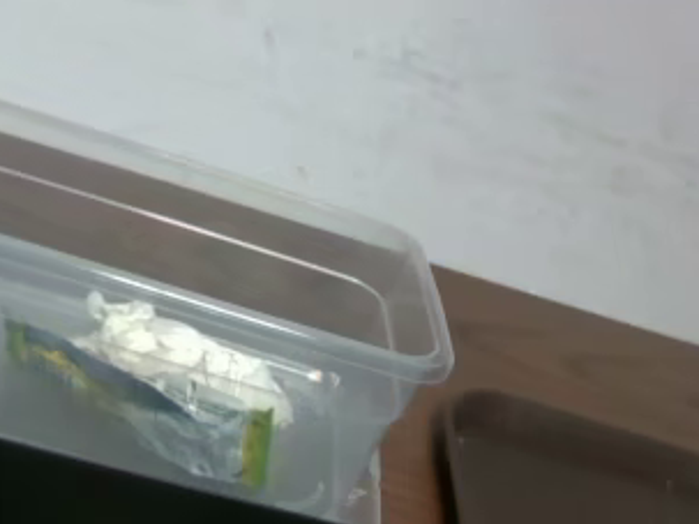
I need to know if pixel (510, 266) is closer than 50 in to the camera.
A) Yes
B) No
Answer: A) Yes
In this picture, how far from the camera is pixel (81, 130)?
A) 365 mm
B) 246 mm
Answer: A) 365 mm
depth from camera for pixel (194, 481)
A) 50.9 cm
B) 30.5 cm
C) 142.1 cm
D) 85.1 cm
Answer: B) 30.5 cm
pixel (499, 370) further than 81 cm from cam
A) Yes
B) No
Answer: B) No
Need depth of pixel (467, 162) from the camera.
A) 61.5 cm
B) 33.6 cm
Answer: A) 61.5 cm
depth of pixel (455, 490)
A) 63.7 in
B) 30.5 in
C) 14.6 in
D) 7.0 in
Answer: C) 14.6 in
